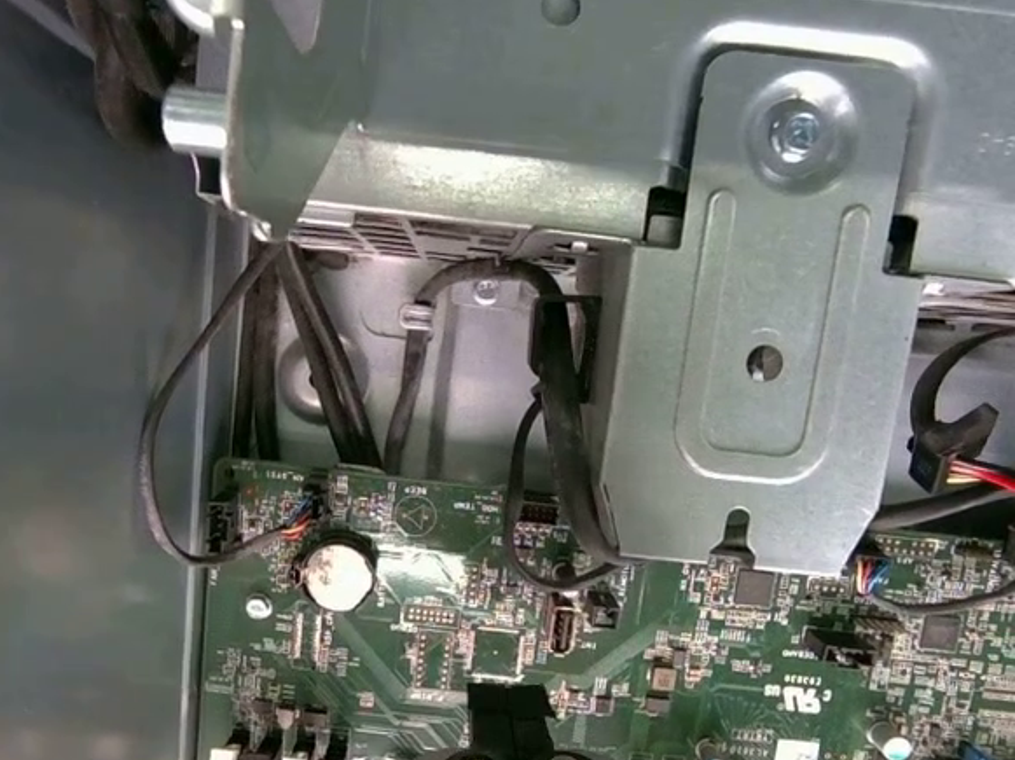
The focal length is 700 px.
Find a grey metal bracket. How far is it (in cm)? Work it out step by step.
Pixel: (757, 339)
Opposite edges: (739, 524), (783, 56)
Apparent size = √((783 - 739)² + (524 - 56)²) = 470 px
True size ≈ 7.7 cm
Distance from the camera = focal length × true size / apparent size = 700 × 7.7 / 470 = 11.5 cm
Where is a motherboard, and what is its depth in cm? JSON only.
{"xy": [725, 666], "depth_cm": 20.8}
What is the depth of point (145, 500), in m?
0.160
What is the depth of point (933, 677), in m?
0.207
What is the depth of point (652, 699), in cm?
20.8
